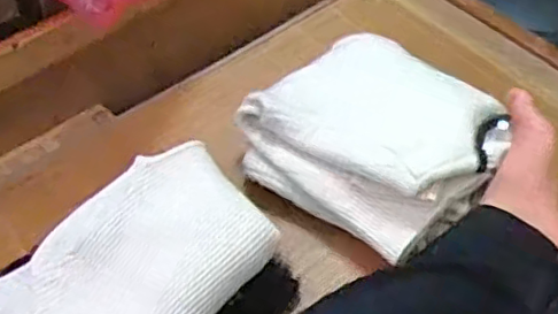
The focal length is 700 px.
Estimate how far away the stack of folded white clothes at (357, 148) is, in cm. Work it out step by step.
Edge pixels: (250, 93), (460, 218)
Physical span ≈ 28.4 cm
Apparent span = √((460 - 250)² + (218 - 93)²) = 244 px
Distance = focal length × physical span / apparent span = 700 × 28.4 / 244 = 81.5 cm
